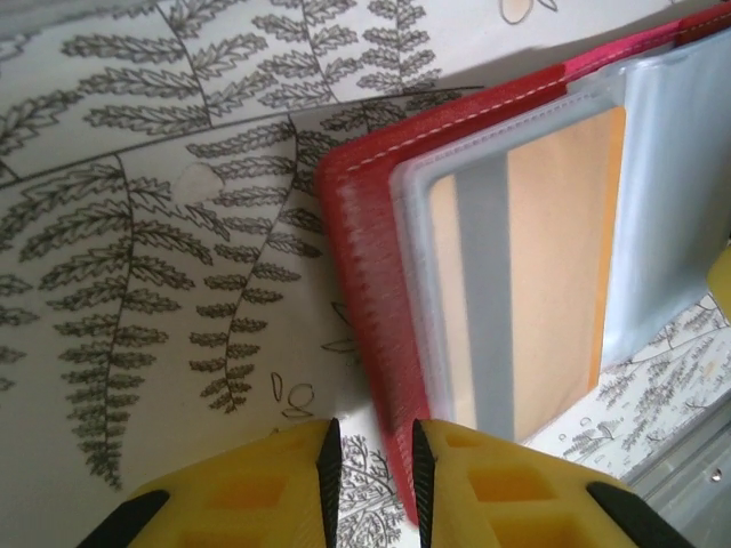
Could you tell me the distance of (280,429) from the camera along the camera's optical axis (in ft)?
0.300

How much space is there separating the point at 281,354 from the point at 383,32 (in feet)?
0.194

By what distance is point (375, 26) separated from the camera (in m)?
0.071

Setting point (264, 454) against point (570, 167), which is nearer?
point (264, 454)

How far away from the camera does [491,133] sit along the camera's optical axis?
8.2 centimetres

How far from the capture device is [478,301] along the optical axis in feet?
0.314

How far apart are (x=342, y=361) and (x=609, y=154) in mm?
78

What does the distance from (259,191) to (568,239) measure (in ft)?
0.241

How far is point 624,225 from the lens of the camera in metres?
0.122

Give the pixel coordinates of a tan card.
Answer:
(560, 263)

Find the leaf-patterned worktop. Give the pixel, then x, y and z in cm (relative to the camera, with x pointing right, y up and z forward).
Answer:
(161, 287), at (-3.2, -0.2, 6.8)

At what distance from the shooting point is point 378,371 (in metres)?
0.092

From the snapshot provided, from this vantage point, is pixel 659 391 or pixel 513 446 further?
pixel 659 391

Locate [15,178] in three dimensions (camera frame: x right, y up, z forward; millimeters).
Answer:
(-44, 12, 54)

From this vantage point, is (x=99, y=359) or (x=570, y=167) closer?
(x=99, y=359)

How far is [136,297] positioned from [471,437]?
6.0 cm

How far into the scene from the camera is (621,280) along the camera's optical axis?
133 mm

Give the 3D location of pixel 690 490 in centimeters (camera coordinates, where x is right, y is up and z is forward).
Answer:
(21.6, -14.5, 29.7)

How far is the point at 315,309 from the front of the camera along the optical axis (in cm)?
8.5

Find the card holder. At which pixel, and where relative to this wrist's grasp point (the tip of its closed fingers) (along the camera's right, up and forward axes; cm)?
[363,297], offset (-0.3, 3.0, -1.1)
